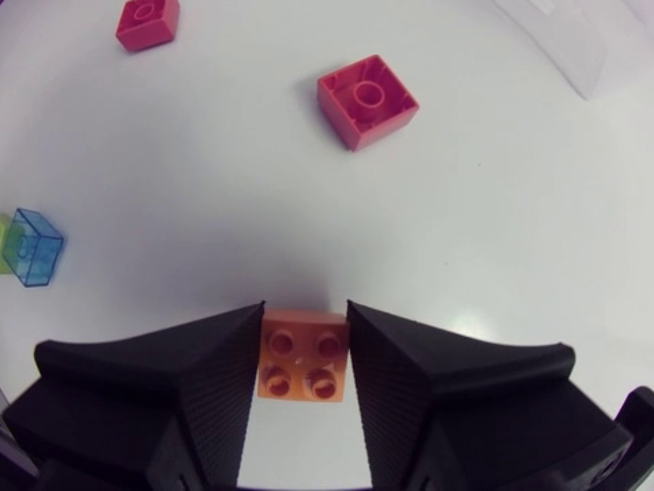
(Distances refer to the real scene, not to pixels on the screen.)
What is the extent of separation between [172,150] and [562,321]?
0.232 m

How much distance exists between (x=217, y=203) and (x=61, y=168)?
0.352ft

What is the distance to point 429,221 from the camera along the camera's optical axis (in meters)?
0.137

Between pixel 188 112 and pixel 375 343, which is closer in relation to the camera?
pixel 375 343

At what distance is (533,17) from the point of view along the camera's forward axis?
0.152 metres

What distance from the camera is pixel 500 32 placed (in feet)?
0.487

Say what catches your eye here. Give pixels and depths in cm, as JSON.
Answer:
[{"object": "orange brick", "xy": [304, 358], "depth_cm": 10.0}]

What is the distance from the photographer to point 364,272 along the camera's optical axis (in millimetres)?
134

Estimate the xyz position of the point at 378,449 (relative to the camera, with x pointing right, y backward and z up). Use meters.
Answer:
(0.014, -0.067, -0.053)

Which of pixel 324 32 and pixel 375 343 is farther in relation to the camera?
pixel 324 32

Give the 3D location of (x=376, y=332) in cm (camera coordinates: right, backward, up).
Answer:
(1.2, -7.3, -2.1)

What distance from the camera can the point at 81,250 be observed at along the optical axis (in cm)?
12.6

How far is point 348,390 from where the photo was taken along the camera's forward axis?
131 mm

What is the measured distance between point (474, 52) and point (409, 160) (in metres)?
0.092

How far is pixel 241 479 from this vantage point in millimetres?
125

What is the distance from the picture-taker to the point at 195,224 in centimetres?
13.1
